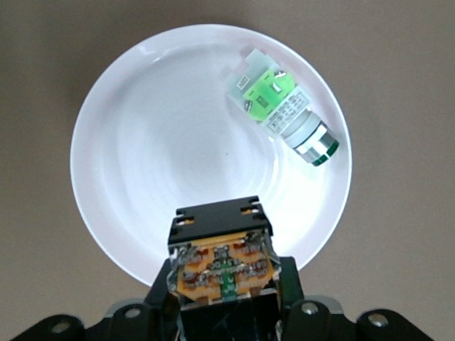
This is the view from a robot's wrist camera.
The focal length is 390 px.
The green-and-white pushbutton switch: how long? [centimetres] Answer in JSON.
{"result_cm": 7.7}
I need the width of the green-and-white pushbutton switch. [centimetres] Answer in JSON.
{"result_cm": 3.4}
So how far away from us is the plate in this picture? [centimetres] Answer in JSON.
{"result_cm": 26.6}
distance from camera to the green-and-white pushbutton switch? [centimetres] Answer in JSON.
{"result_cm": 23.8}
